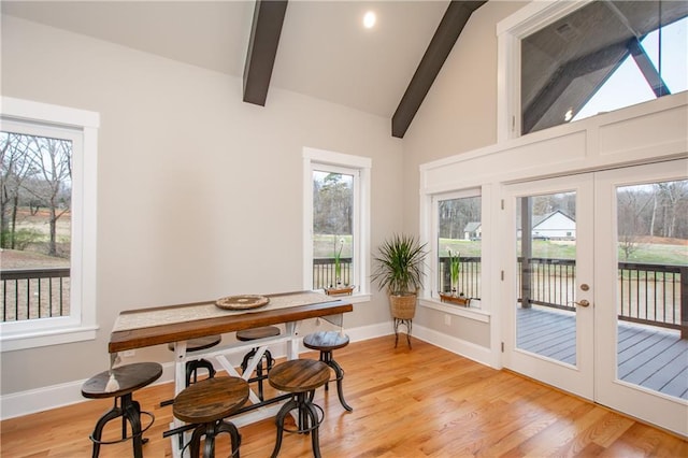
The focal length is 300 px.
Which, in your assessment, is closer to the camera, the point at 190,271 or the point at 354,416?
the point at 354,416

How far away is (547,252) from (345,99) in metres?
2.95

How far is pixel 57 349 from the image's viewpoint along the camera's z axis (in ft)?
8.50

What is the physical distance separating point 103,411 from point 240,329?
1630 millimetres

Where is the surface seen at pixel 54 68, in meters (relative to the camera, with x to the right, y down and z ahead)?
(-2.46, -1.36, 2.59)

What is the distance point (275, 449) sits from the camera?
1922 mm

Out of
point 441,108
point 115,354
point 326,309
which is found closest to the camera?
point 115,354

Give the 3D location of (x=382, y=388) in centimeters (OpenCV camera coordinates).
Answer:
(36, 149, 284)

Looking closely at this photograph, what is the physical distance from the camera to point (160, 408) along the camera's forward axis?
2537mm

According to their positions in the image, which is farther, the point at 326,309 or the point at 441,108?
the point at 441,108

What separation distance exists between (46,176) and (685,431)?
5.35 m

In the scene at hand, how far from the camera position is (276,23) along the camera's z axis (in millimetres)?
2887

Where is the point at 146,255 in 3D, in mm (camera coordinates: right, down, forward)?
(-1892, 253, 2924)

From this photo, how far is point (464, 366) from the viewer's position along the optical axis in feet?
11.0

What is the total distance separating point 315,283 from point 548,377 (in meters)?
2.66

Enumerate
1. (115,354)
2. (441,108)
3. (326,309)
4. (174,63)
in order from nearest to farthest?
1. (115,354)
2. (326,309)
3. (174,63)
4. (441,108)

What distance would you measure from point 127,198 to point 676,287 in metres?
4.57

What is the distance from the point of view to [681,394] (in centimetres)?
217

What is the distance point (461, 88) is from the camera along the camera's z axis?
3701 mm

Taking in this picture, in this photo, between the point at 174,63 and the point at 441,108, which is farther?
the point at 441,108

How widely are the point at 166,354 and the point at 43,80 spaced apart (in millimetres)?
2643

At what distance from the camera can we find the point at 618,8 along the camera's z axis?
103 inches

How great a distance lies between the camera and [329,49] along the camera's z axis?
137 inches
